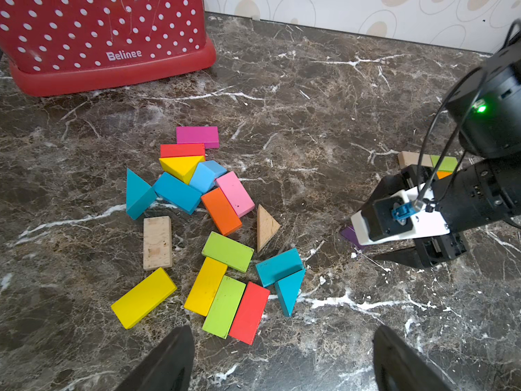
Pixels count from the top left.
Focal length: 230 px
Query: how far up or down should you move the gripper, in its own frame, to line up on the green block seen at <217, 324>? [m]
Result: down: 0.144
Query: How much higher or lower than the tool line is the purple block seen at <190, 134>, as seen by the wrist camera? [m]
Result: up: 0.022
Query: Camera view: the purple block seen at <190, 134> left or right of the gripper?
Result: left
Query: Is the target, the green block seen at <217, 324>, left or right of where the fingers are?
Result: left
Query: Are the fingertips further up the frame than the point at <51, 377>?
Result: yes
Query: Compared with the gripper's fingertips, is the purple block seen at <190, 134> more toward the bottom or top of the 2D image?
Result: top
